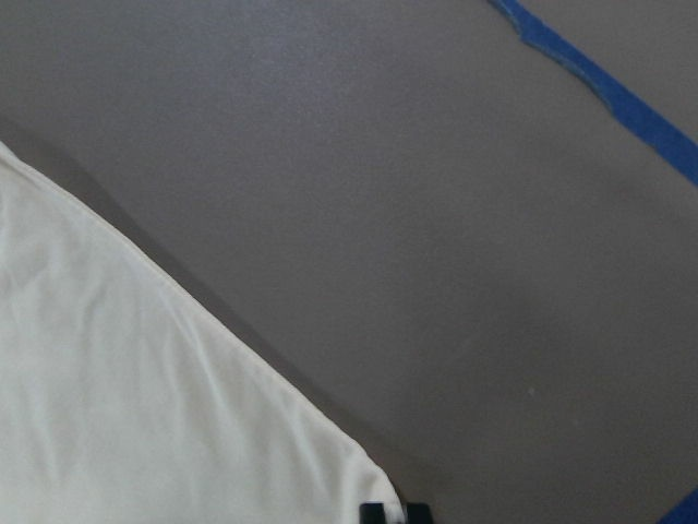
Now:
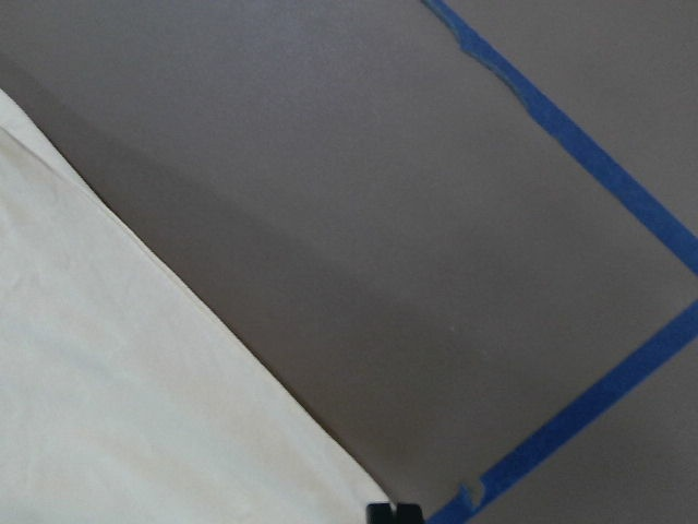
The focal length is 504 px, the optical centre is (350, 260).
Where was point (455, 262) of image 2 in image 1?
[528, 303]
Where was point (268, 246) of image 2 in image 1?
[287, 287]
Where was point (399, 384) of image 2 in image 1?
[463, 463]
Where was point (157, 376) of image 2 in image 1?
[149, 454]
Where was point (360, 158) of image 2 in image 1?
[400, 176]
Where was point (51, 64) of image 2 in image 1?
[22, 76]
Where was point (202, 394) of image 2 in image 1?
[206, 478]
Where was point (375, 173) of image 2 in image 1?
[420, 193]
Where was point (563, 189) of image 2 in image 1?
[663, 207]
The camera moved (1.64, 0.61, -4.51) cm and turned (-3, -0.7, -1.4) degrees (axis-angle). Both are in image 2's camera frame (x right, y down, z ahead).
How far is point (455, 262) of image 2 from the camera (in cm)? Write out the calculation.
In image 1: (528, 303)
Lens distortion: small
With the camera's turn undone = (528, 303) rotated by (3, 0.7, 1.4) degrees = (534, 281)
Disparity in x = 534 − 455 = 79 px
Pixels from centre = 534 − 350 = 184 px
Depth = (focal length × move right − pixels from centre × move ahead) / disparity = (504 × 1.64 − 184 × (-4.51)) / 79 = (826.56 − (-829.84)) / 79 = 1656.4 / 79 = 21.0 cm
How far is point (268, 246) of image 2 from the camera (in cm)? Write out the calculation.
In image 1: (287, 287)
Lens distortion: small
With the camera's turn undone = (287, 287) rotated by (3, 0.7, 1.4) degrees = (293, 259)
Disparity in x = 293 − 268 = 25 px
Pixels from centre = 293 − 350 = -57 px
Depth = (focal length × move right − pixels from centre × move ahead) / disparity = (504 × 1.64 − (-57) × (-4.51)) / 25 = (826.56 − 257.07) / 25 = 569.49 / 25 = 22.8 cm
